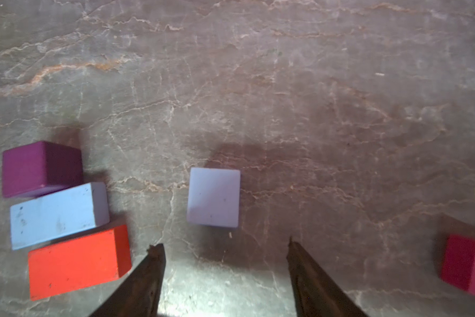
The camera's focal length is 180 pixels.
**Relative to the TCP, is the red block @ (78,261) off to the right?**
no

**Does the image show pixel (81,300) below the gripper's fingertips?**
yes

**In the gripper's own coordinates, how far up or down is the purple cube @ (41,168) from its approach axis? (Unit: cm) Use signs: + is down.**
-2.9

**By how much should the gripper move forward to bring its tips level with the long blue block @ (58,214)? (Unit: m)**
0.028

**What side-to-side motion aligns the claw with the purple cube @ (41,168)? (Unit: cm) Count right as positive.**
-11.7

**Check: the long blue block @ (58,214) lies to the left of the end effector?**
yes

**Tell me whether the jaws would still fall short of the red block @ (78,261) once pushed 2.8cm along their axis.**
no

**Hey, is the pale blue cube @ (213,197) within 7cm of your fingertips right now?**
yes

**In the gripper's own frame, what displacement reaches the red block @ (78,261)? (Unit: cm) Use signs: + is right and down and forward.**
[-9.6, 2.3, 1.2]

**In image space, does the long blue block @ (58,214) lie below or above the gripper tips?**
above

